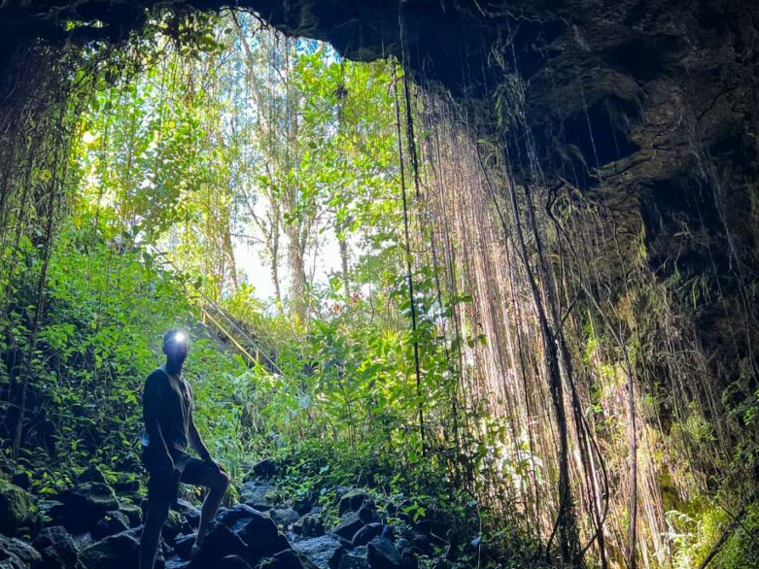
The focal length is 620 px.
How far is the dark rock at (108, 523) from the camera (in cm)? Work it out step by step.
Edges: (90, 533), (129, 520)
True size ≈ 27.4 cm
Apparent size = √((129 - 90)² + (533 - 520)²) = 41 px
Depth = focal length · true size / apparent size = 620 · 27.4 / 41 = 414.3 cm
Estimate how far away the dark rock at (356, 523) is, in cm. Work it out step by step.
Edges: (338, 536), (375, 511)
True size ≈ 35.4 cm
Apparent size = √((375 - 338)² + (536 - 511)²) = 45 px
Depth = focal length · true size / apparent size = 620 · 35.4 / 45 = 487.7 cm
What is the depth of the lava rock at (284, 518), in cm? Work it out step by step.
Edges: (270, 515), (299, 515)
True size ≈ 26.9 cm
Apparent size = 299 - 270 = 29 px
Depth = focal length · true size / apparent size = 620 · 26.9 / 29 = 575.1 cm
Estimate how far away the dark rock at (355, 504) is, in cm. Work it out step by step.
Edges: (338, 508), (369, 497)
True size ≈ 28.5 cm
Apparent size = √((369 - 338)² + (508 - 497)²) = 33 px
Depth = focal length · true size / apparent size = 620 · 28.5 / 33 = 535.5 cm
